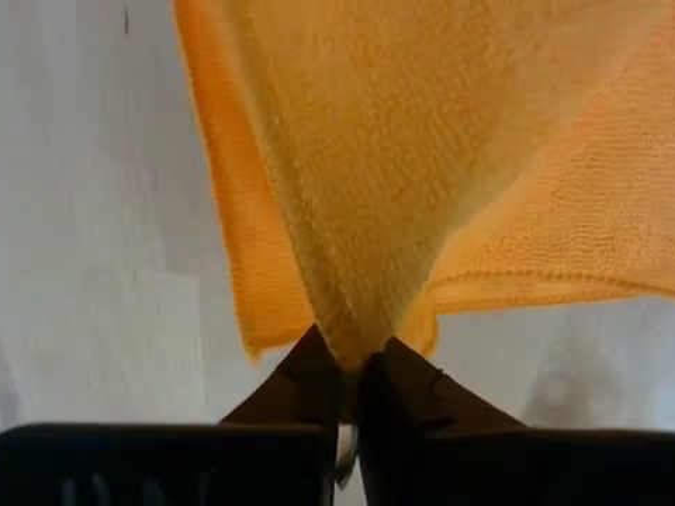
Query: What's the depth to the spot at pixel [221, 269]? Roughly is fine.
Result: 7 in
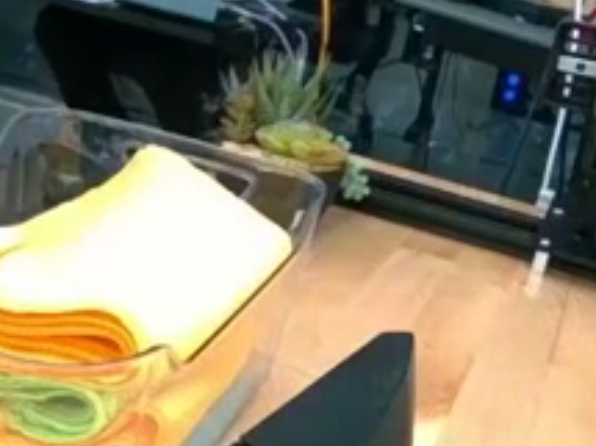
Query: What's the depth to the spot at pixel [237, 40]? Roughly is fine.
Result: 74 in
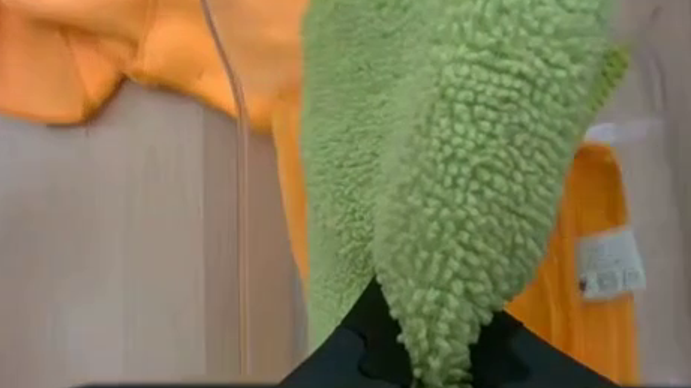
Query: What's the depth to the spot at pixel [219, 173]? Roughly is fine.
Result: 10 in
